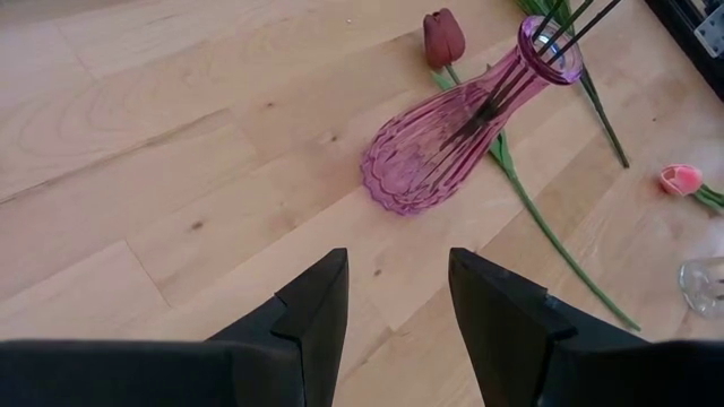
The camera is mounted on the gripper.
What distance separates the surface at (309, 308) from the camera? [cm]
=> Approx. 6.9 cm.
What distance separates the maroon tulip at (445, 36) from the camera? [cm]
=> Approx. 32.2 cm.
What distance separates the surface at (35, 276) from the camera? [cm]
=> Approx. 18.6 cm.
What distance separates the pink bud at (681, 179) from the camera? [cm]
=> Approx. 39.8 cm.
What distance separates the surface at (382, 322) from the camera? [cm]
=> Approx. 24.6 cm.
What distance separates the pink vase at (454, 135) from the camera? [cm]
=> Approx. 21.0 cm.
